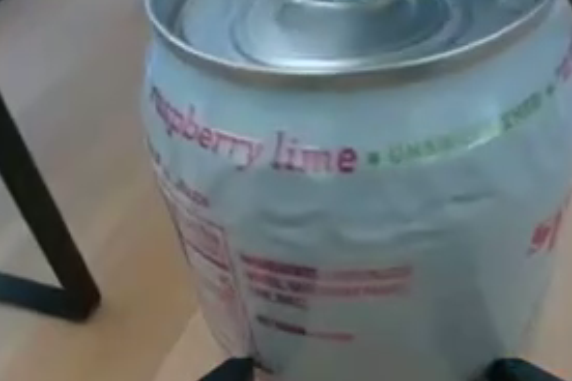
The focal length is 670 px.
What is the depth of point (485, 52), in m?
0.08
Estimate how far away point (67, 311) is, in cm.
21.7
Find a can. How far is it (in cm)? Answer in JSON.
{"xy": [363, 199], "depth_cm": 8.0}
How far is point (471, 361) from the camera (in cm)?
10.3
